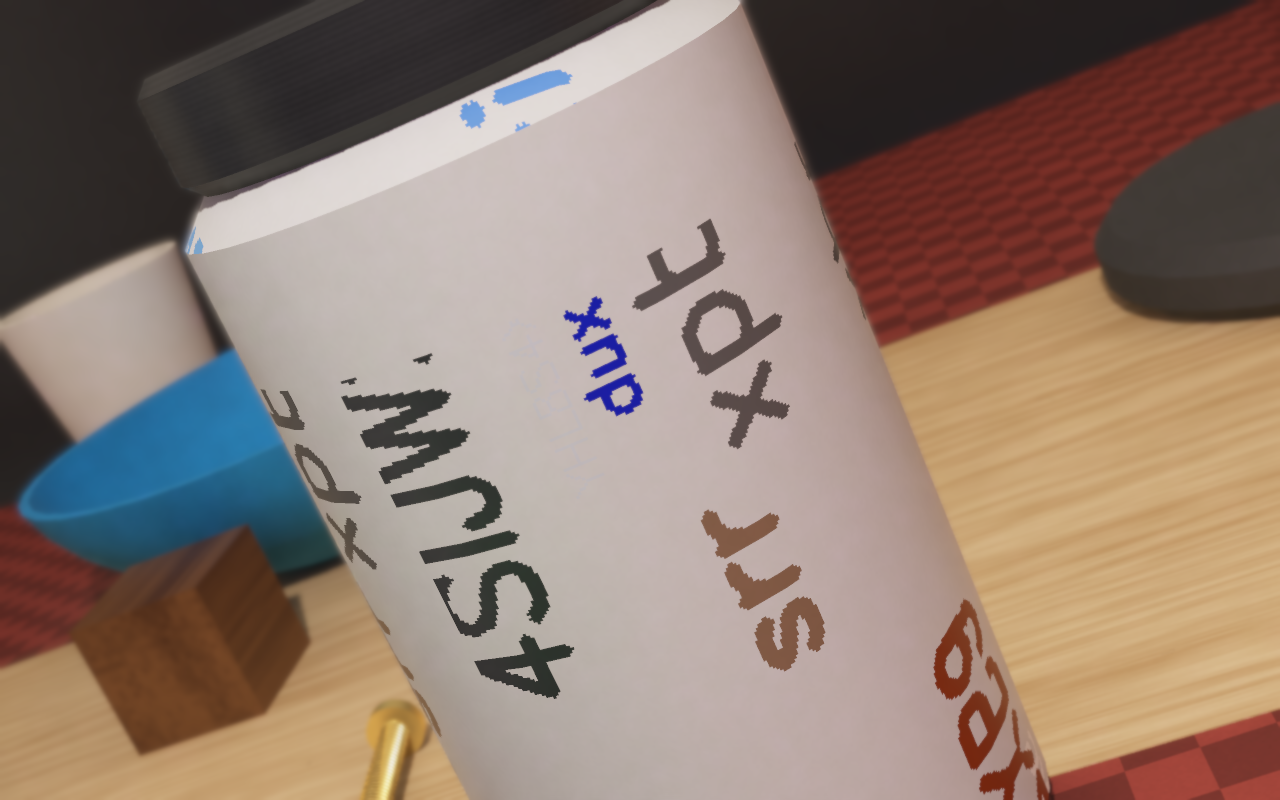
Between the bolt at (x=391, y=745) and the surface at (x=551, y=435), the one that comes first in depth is the surface at (x=551, y=435).
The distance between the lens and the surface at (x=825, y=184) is 66.1 centimeters.
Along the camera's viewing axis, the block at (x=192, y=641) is 38.4 centimeters out.
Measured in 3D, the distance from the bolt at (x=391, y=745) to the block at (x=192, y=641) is 8.1 centimeters.
